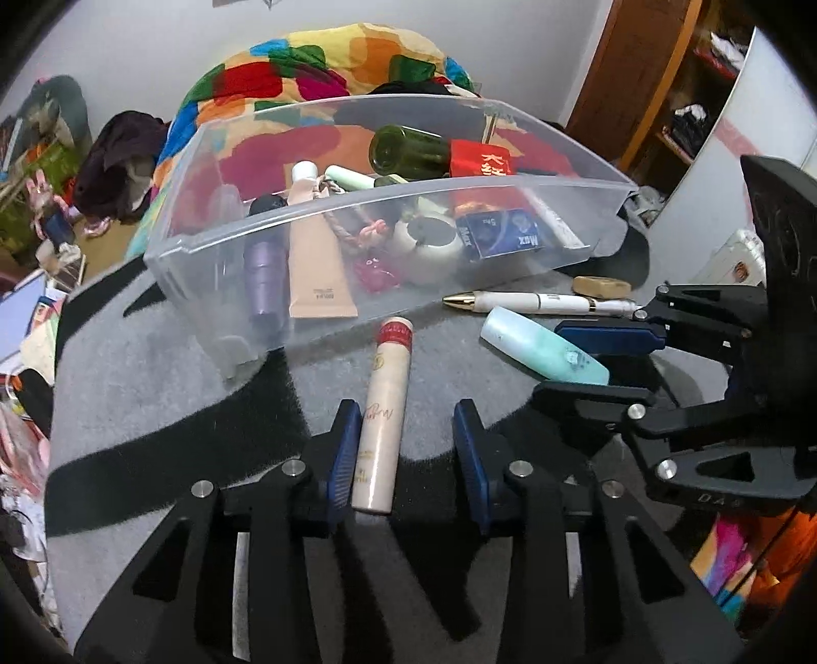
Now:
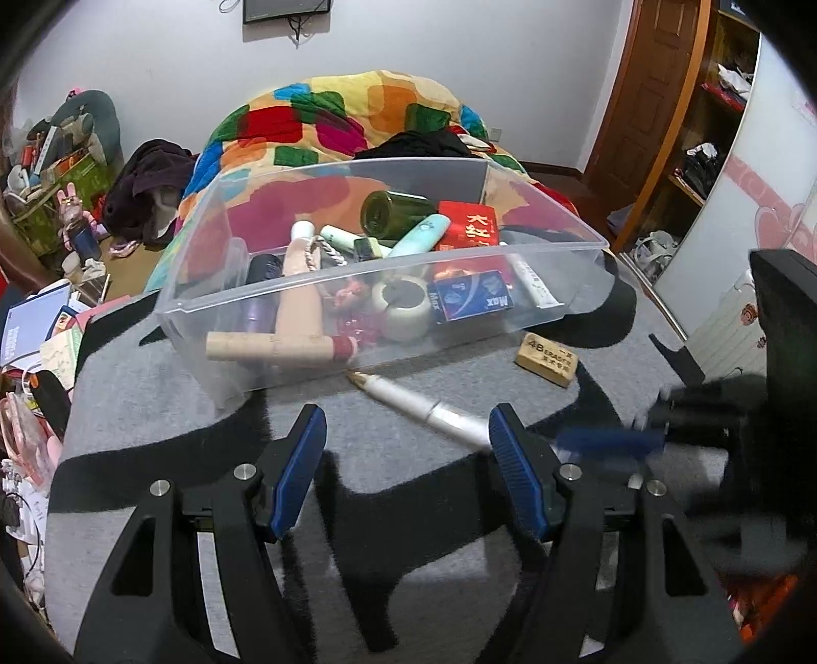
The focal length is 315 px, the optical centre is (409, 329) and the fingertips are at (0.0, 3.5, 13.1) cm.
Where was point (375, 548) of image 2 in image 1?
[443, 521]
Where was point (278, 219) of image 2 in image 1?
[272, 162]
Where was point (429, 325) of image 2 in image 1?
[461, 264]
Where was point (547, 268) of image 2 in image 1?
[570, 208]
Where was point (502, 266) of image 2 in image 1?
[524, 205]
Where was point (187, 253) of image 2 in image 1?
[177, 199]
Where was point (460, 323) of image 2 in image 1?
[492, 261]
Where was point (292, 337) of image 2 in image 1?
[311, 283]
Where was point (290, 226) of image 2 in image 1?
[287, 170]
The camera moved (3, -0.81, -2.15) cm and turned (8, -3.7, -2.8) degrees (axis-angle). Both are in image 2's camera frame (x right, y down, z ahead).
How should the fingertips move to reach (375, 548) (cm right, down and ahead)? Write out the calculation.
In image 1: (443, 521)
Lens distortion: too large to triangulate
Depth ~ 11.3 cm
Right of the camera ~ -1.5 cm
Down from the camera ~ 9.6 cm
From the fingertips = (right, down, depth) - fingertips = (-1.5, 9.6, 11.3) - (0.0, 3.5, 13.1) = (-1.5, 6.1, -1.8) cm
Is that point where the fingertips would close? no
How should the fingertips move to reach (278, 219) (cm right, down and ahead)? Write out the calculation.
In image 1: (272, 162)
Lens distortion: too large to triangulate
Depth ~ 24.0 cm
Right of the camera ~ -11.1 cm
Down from the camera ~ -9.4 cm
From the fingertips = (right, down, depth) - fingertips = (-11.1, -9.4, 24.0) - (0.0, 3.5, 13.1) = (-11.1, -12.9, 10.9) cm
Is that point where the fingertips would close? no
